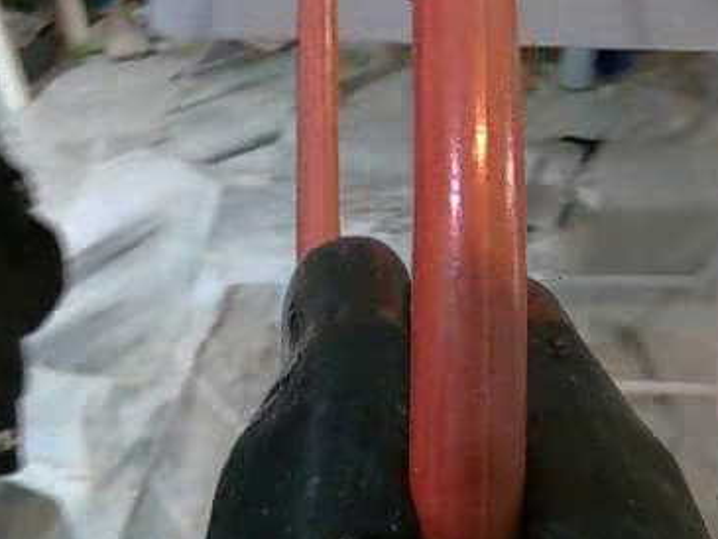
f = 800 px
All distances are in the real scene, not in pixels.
Query: Kindly provide the distance between the spot at pixel (187, 484) and the spot at pixel (286, 388).
Result: Approx. 105.1 cm
Query: what is distance of the spot at pixel (187, 465) to the camera
Result: Approx. 108.9 cm
Query: Looking at this photo, what's the depth of the spot at pixel (187, 484)?
Result: Approx. 106.3 cm
Query: Say the depth of the spot at pixel (351, 414).
Result: Approx. 6.4 cm
